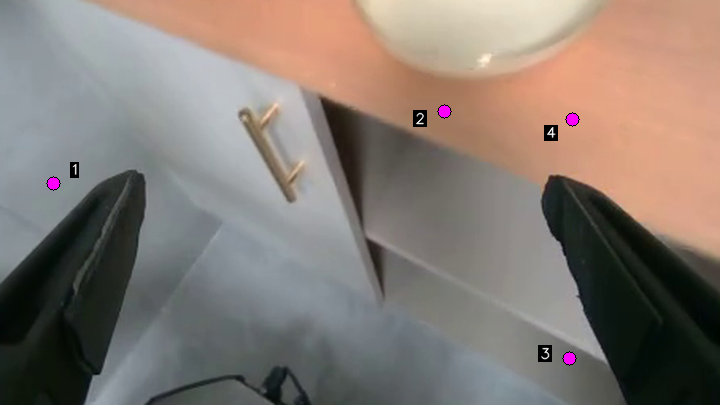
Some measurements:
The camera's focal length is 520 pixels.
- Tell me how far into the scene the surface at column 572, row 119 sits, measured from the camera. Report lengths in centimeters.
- 25.6cm
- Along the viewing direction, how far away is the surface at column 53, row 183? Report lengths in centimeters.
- 70.7cm
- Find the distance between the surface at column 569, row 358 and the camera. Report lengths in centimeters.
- 80.6cm
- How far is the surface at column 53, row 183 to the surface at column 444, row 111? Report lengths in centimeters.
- 65.4cm
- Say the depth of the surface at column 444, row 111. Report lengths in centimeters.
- 26.4cm
